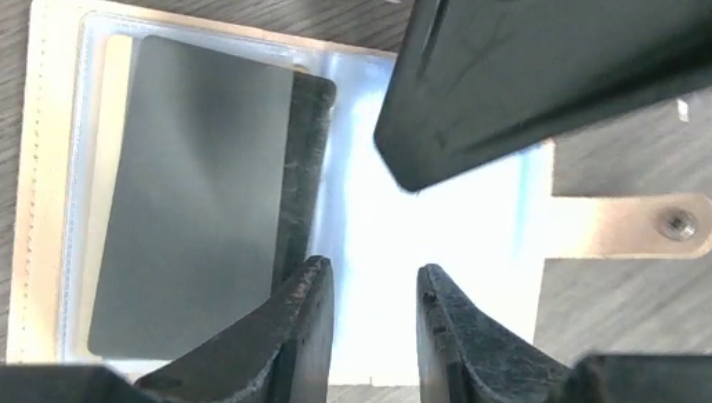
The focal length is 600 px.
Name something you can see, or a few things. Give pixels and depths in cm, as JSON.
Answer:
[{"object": "dark card", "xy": [190, 202], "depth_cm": 17.2}, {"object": "card holder", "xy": [362, 188], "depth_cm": 18.1}]

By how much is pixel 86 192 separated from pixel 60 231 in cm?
1.2

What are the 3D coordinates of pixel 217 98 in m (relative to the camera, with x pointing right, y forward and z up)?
(-0.039, 0.172, 0.029)

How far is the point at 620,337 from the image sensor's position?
0.219 m

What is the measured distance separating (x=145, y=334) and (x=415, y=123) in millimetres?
110

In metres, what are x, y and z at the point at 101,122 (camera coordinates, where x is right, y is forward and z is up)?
(-0.069, 0.164, 0.022)

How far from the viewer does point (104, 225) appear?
0.166m

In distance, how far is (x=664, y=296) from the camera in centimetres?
22.4

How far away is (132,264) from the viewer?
0.169 meters

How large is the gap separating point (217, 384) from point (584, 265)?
0.557ft

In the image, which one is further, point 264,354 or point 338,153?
point 338,153

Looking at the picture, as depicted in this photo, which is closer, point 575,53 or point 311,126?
point 575,53

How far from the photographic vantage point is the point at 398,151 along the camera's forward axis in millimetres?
104

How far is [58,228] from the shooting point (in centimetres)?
16.1

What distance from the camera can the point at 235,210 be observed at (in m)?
0.176

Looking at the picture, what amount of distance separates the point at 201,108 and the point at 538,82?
0.107 meters

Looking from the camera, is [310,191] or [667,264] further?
[667,264]

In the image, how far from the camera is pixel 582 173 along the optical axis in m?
0.209
